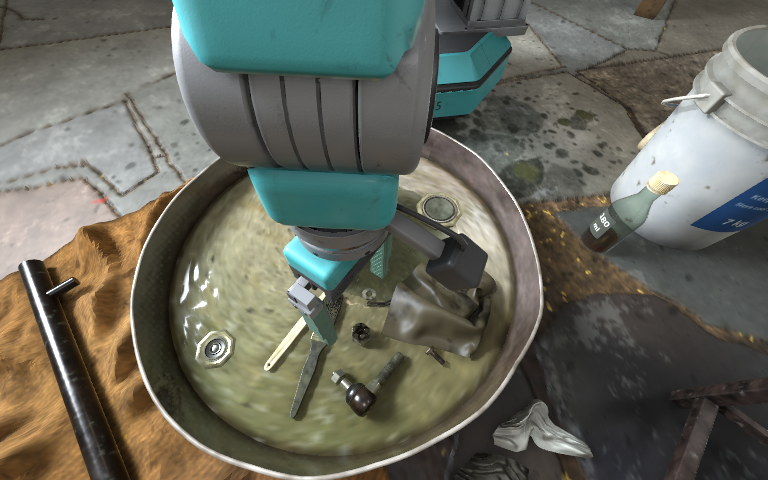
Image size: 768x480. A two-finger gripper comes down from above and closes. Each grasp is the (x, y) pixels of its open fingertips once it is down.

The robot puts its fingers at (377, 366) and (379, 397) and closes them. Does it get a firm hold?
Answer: No

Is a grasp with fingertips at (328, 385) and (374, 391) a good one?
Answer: No

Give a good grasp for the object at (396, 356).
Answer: [[366, 372], [390, 390]]

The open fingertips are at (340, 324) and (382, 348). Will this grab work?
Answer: Yes

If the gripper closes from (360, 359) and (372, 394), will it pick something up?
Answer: No

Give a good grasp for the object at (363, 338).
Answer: [[345, 340], [378, 333]]

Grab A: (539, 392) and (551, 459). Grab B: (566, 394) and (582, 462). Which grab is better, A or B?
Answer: A

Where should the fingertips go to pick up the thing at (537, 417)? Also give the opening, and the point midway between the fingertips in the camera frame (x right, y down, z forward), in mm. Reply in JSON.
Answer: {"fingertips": [[534, 391], [543, 451]], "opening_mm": 69, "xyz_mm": [207, 241, 402]}

